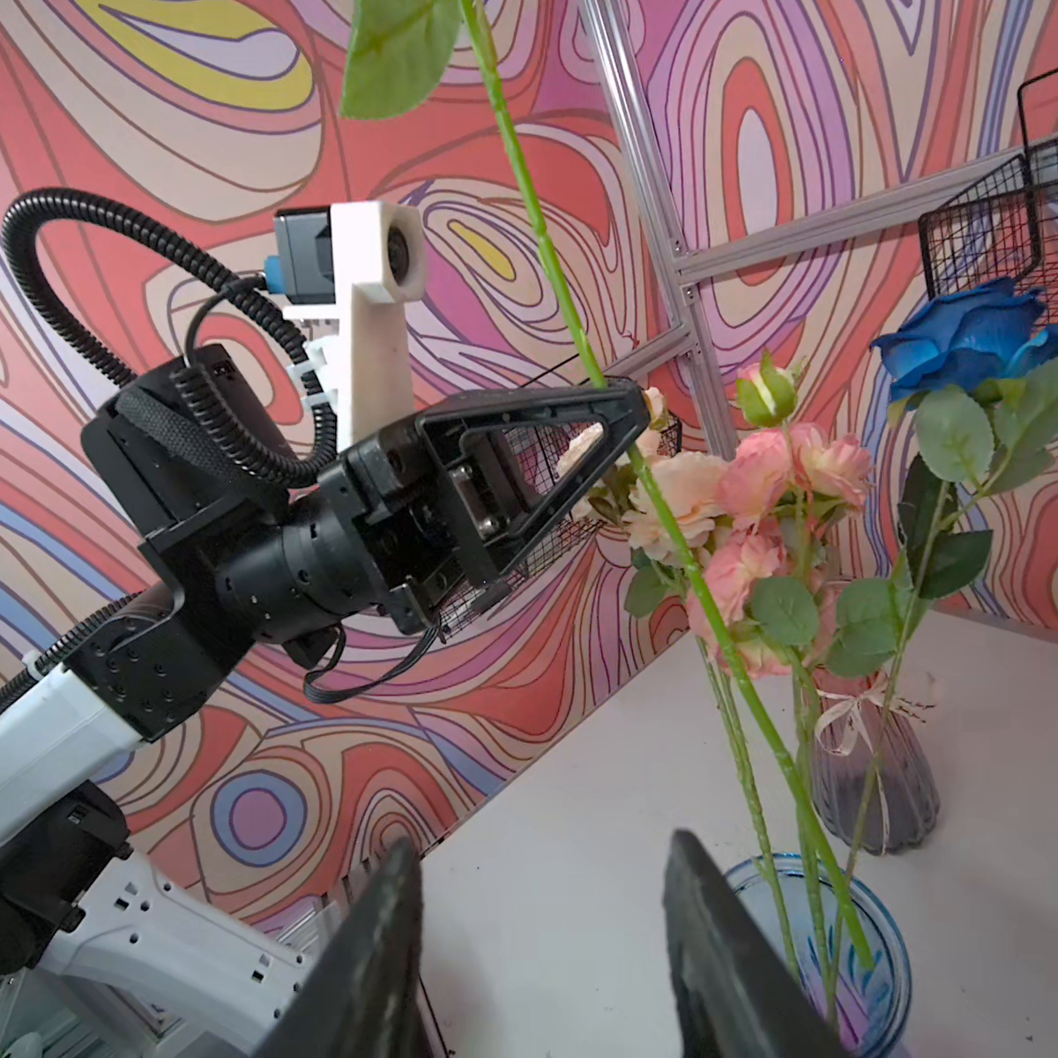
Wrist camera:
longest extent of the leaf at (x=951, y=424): 0.04 metres
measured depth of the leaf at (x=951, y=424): 0.27 metres
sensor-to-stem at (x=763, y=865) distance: 0.33 metres
